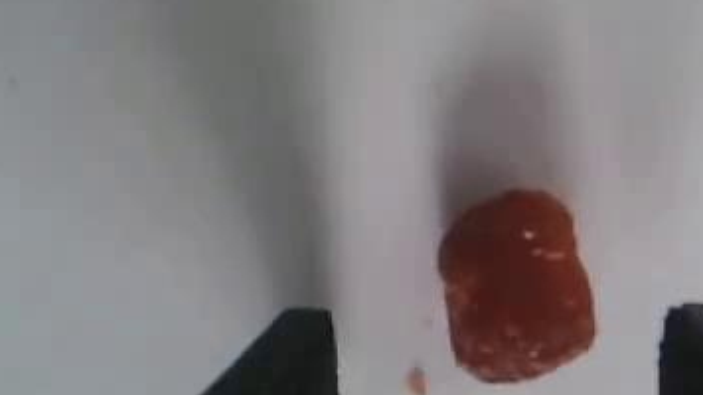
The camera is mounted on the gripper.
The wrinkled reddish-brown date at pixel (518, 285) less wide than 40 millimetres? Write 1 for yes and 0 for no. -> 1
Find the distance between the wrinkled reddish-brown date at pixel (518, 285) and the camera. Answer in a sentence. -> Relative to the camera, the wrinkled reddish-brown date at pixel (518, 285) sits at a depth of 121 millimetres.
